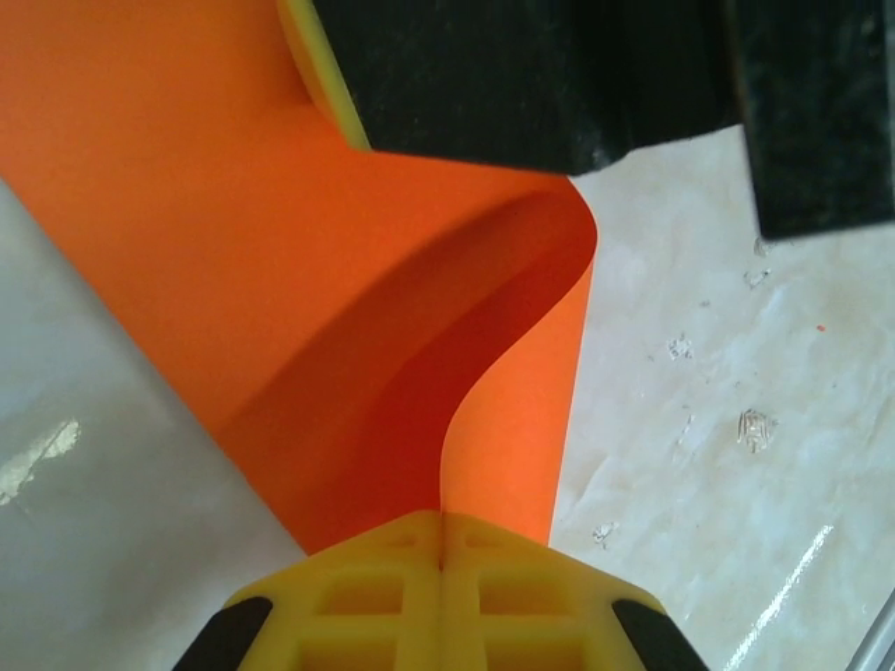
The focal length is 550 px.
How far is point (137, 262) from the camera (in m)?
0.10
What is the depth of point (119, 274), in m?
0.10
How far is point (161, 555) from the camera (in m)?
0.10
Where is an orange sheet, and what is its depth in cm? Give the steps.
Pixel: (355, 313)
Opposite edges: (83, 275), (588, 275)
Size in the image = 588 − 83 = 505 px
Actual size ≈ 11.0 cm
Depth = focal length × actual size ÷ size in the image = 550 × 11.0 ÷ 505 = 12.0 cm
